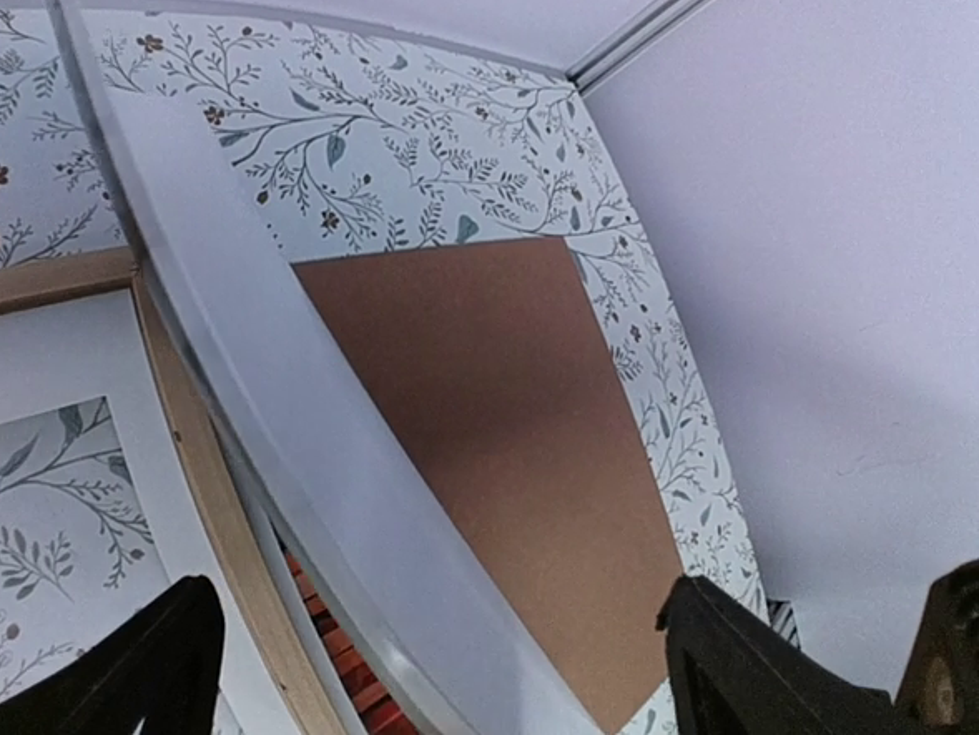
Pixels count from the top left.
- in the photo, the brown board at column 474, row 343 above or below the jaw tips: above
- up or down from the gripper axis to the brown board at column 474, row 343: down
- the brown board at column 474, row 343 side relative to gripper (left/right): right
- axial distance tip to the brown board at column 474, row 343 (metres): 0.292
